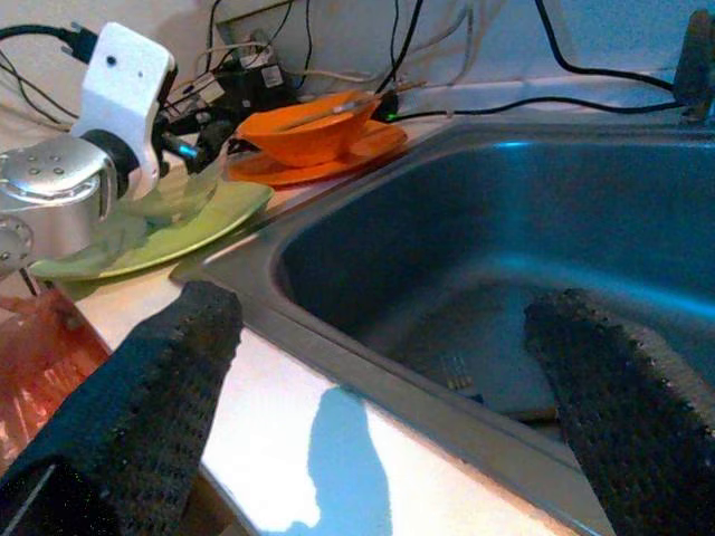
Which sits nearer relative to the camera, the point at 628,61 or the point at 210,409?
the point at 210,409

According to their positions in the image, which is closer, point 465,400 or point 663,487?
point 663,487

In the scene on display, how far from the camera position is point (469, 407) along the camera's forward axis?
0.19 m

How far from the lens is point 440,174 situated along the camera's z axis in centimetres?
51.4

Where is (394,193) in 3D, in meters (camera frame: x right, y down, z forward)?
(0.041, -0.075, 0.487)

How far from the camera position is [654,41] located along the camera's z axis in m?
0.44

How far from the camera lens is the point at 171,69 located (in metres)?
0.31

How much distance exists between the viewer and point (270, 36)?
2.886 feet

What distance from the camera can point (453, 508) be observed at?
0.15 metres

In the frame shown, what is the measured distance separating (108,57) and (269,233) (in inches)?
6.99

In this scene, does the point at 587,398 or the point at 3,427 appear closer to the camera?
the point at 587,398

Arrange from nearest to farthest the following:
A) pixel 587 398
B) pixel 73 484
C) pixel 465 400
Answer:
pixel 73 484
pixel 587 398
pixel 465 400

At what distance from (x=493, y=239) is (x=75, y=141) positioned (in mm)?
434

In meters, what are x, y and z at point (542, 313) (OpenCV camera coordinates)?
(0.040, 0.011, 0.096)

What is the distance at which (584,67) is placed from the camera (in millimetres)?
496

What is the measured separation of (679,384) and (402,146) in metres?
0.50

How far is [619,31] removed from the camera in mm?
457

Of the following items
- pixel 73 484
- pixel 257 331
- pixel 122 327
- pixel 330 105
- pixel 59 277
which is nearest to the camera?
pixel 73 484

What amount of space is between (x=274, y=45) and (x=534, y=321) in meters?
0.92

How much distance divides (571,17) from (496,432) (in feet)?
1.59

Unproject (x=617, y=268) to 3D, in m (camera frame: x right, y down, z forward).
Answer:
(0.276, 0.006, 0.472)

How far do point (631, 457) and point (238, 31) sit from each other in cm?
107.2

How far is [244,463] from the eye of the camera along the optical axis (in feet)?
0.63
